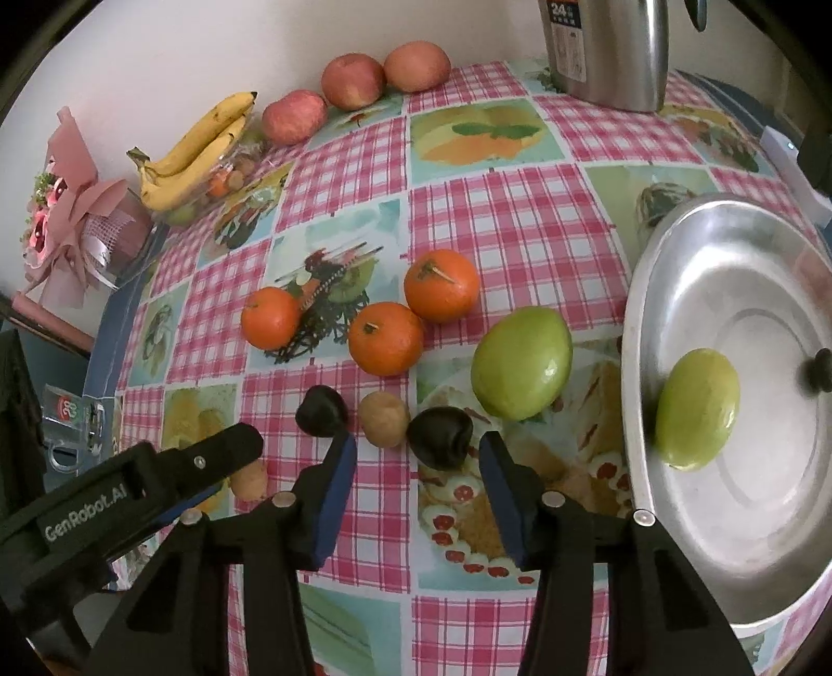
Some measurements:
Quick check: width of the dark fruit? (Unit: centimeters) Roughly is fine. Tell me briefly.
roughly 3 cm
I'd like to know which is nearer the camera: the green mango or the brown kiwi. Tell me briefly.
The green mango.
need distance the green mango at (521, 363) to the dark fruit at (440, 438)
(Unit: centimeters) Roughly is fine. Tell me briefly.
Around 4 cm, point to point.
